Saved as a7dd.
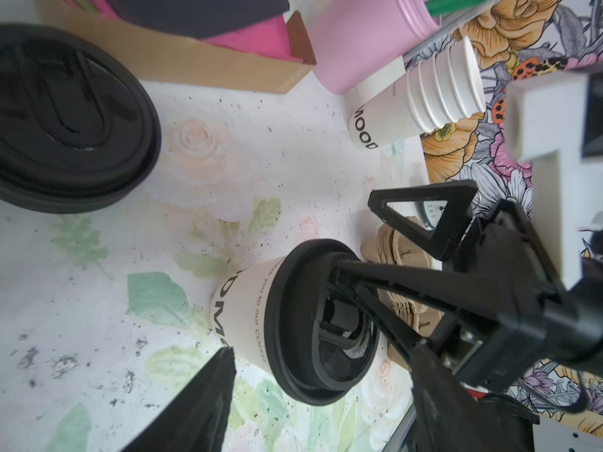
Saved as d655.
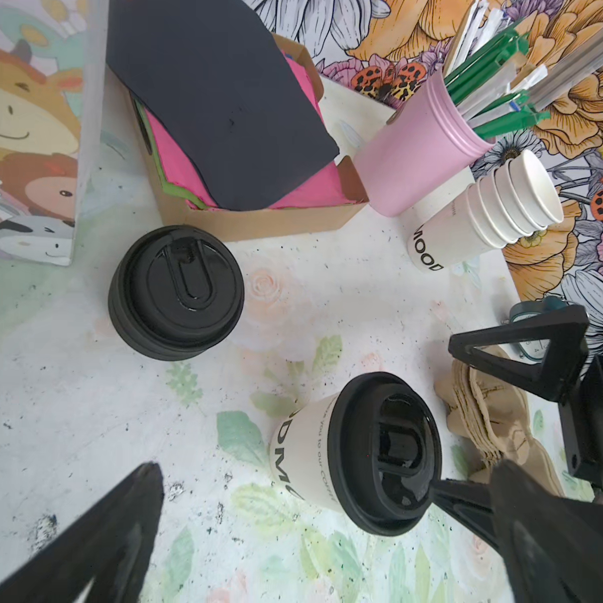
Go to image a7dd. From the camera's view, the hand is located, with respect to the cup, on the left.
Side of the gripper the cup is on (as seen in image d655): right
